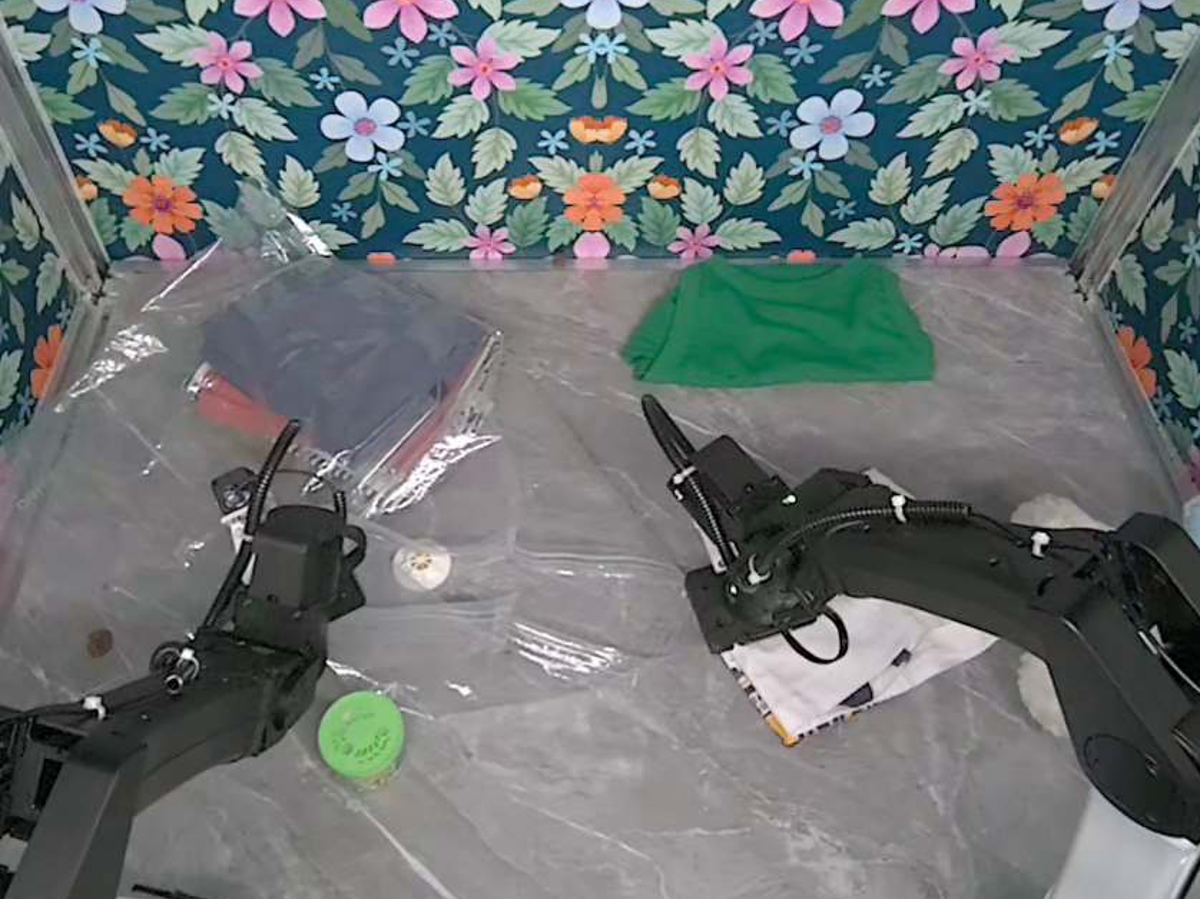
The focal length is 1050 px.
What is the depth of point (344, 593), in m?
0.85
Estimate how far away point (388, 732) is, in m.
0.83
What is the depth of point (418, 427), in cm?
96.2
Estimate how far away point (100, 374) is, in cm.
112.1
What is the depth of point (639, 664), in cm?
92.1
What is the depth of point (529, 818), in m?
0.84
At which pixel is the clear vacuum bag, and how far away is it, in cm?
(549, 573), 90.3 cm
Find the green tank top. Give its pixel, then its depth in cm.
(721, 332), 113.1 cm
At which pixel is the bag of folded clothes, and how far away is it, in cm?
(383, 375), 102.4 cm
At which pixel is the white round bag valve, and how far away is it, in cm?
(420, 567), 96.4 cm
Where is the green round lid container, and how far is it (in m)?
(361, 730), 0.836 m
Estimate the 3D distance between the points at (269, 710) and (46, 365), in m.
0.69
